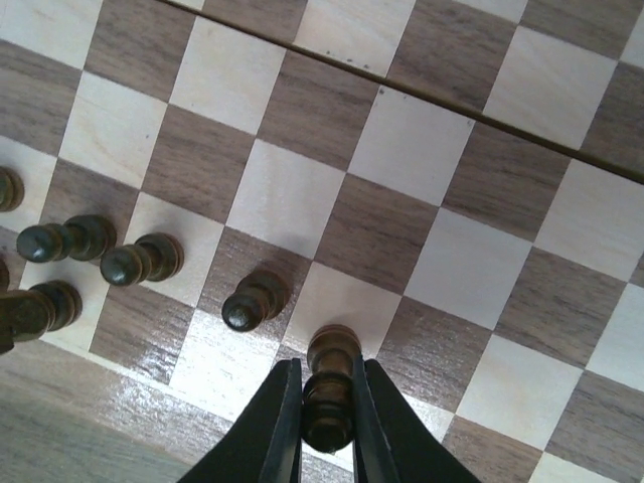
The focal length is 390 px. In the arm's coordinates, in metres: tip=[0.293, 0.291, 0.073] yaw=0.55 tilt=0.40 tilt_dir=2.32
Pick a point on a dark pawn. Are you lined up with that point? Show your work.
Dark pawn: pixel (155, 257)
Spot straight below the gripper: (326, 383)
Error right in the image ≈ -0.053 m
Error up in the image ≈ 0.028 m
Image right, in the arm's axes = (cos(yaw), sin(yaw)) = (cos(0.55), sin(0.55)) = (0.853, 0.523)
Image up, in the arm's axes = (-sin(yaw), cos(yaw)) = (-0.523, 0.853)
Move = error right * image right + error up * image up = -0.053 * (0.853, 0.523) + 0.028 * (-0.523, 0.853) = (-0.060, -0.004) m
Target = tip + move = (0.293, 0.291) + (-0.060, -0.004) = (0.233, 0.287) m
Distance to move = sqrt((-0.060)^2 + (-0.004)^2) = 0.060 m
Lined up (within 0.02 m)? 0.060 >= 0.02, so no
